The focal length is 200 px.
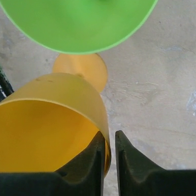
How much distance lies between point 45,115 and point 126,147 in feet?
0.345

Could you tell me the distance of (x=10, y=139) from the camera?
15.7cm

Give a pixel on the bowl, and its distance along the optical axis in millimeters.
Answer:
(41, 129), 181 millimeters

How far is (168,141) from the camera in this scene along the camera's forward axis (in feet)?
0.985

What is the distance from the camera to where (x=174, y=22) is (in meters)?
0.239

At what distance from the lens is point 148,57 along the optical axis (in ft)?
0.851

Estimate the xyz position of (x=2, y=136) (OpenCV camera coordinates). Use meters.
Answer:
(-0.071, 0.029, 0.150)

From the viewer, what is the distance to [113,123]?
30.3 cm

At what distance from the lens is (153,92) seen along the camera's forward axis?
0.275 metres

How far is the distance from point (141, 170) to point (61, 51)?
0.068 meters

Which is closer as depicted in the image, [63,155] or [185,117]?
[63,155]

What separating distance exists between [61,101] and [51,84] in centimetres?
2.6

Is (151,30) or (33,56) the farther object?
(33,56)

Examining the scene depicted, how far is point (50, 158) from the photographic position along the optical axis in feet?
0.562

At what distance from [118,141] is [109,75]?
6.76 inches

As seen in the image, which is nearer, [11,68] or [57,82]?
[57,82]

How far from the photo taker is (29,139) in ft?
0.558

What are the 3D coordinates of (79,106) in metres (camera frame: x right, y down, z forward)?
(-0.011, 0.005, 0.123)
